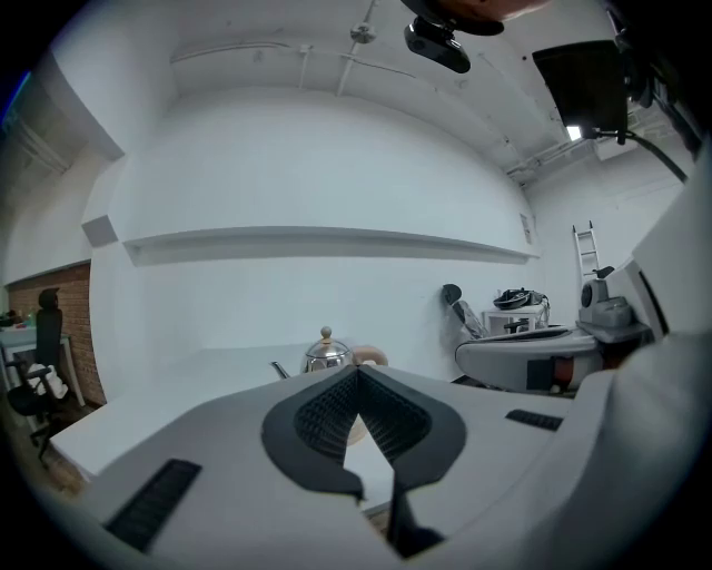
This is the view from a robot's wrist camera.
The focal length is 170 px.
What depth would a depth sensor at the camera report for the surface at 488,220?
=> 160.6 centimetres
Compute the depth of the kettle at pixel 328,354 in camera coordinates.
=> 32.2 centimetres
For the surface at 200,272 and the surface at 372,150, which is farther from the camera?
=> the surface at 372,150
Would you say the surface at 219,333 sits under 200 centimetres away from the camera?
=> yes
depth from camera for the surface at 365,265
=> 120.5 centimetres
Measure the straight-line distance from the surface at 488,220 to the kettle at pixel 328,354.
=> 224.9 centimetres
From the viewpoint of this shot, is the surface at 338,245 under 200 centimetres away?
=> yes
